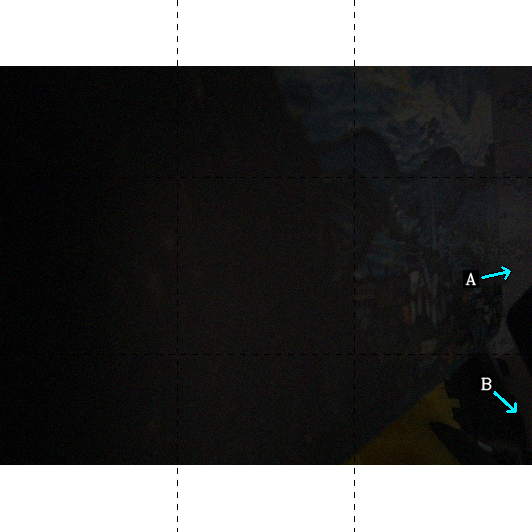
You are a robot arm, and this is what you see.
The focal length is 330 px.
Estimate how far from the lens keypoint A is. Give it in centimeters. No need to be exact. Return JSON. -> {"result_cm": 51}
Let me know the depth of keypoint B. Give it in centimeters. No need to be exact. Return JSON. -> {"result_cm": 12}
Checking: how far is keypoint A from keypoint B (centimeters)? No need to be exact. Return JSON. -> {"result_cm": 49}
